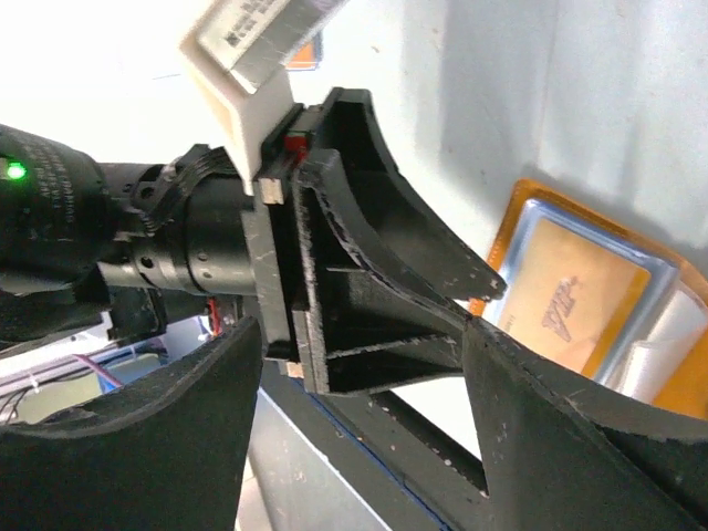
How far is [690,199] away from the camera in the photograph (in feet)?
0.592

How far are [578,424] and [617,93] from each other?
6.87 inches

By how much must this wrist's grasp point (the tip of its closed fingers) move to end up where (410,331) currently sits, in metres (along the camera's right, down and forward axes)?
(0.021, 0.009, 0.043)

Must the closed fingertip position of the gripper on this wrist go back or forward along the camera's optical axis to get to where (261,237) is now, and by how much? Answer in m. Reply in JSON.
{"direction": "forward", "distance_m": 0.020}

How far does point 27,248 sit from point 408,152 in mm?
210

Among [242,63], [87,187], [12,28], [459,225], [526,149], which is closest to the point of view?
[242,63]

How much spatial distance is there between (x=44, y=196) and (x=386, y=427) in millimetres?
310

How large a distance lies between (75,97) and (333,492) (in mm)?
670

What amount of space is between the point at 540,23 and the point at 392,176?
0.096 m

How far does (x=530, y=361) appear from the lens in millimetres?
101

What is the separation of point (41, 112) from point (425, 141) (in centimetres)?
66.9

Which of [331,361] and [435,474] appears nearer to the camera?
[331,361]

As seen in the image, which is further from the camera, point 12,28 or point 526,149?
point 12,28

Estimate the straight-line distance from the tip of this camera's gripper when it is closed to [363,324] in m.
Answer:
0.045

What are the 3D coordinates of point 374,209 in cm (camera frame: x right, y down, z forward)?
(0.9, -2.5, 21.6)

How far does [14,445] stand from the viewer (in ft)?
0.145

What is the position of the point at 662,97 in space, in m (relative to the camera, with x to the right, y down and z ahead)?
(0.119, -0.065, 0.180)

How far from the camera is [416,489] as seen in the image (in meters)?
0.373

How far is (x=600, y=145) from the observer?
20.3 cm

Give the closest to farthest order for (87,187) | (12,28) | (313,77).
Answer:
(87,187) < (313,77) < (12,28)

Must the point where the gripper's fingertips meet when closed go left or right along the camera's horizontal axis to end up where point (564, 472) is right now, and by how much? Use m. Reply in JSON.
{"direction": "right", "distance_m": 0.028}

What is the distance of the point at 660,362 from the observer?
0.200 meters

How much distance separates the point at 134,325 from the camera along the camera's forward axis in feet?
1.744

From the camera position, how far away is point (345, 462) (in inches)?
17.83

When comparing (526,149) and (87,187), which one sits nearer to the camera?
(87,187)

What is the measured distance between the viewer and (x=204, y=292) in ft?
0.682

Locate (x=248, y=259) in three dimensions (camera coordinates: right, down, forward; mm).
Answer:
(-41, -2, 188)
